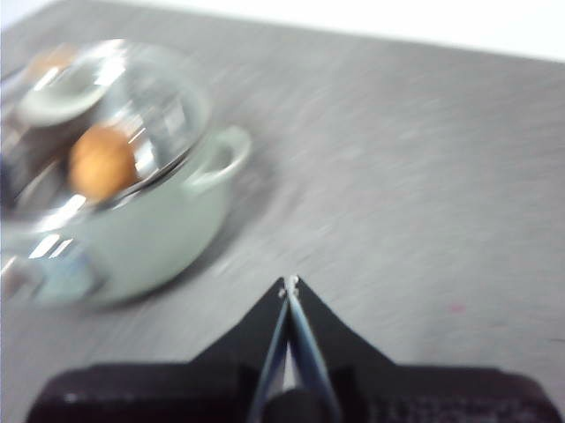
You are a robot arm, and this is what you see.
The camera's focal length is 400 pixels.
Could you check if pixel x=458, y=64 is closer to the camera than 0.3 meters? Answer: no
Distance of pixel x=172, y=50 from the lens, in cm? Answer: about 73.8 centimeters
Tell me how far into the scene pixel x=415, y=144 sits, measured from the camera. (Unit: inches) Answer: about 21.5 inches
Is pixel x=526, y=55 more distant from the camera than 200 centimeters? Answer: no
